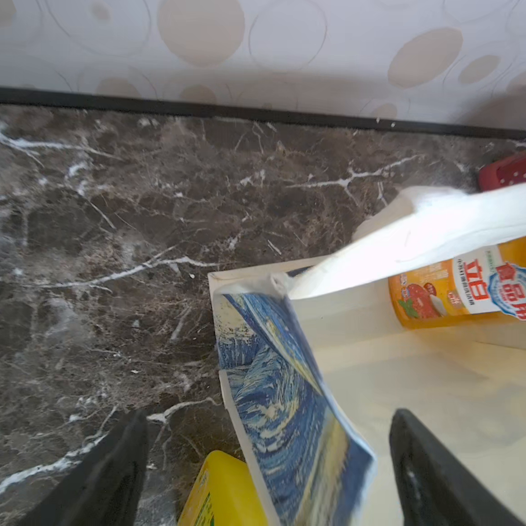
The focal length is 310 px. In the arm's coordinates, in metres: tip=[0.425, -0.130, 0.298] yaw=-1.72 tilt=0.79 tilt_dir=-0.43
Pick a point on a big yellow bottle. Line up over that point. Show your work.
Big yellow bottle: pixel (504, 283)
Spot straight below the gripper: (203, 369)
Offset right in the image ~ 0.272 m
Offset up in the image ~ 0.076 m
Image right, in the arm's axes = (cos(yaw), sin(yaw)) = (cos(-1.72), sin(-1.72)) = (-0.149, -0.989)
Image up, in the arm's axes = (-sin(yaw), cos(yaw)) = (0.989, -0.149)
Move = offset right * image right + offset up * image up = 0.272 * (-0.149, -0.989) + 0.076 * (0.989, -0.149) = (0.035, -0.280) m
New position = tip + move = (0.425, -0.130) + (0.035, -0.280) = (0.460, -0.410) m
Length of the move = sqrt(0.035**2 + (-0.280)**2) = 0.282 m
Already lined up (within 0.02 m)? 0.282 >= 0.02, so no
